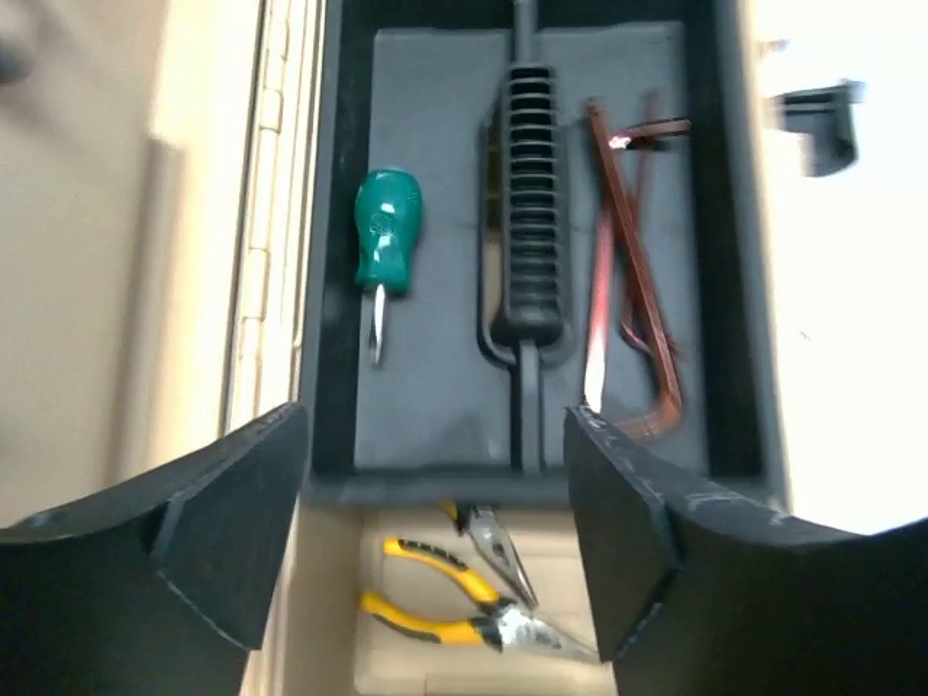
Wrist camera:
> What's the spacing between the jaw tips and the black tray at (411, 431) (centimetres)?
~14 cm.
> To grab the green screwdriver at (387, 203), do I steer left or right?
Left.
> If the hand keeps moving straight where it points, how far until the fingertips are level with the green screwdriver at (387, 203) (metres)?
~0.15 m.
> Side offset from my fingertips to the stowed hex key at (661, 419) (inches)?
Right by 4 in.
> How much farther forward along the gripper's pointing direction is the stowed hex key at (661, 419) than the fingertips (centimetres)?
~7 cm.
